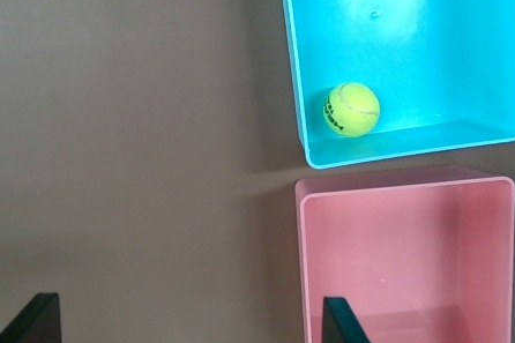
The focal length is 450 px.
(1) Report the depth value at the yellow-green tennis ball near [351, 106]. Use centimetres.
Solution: approx. 52.0 centimetres
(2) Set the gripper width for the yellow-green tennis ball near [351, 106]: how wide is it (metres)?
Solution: approx. 0.064 metres
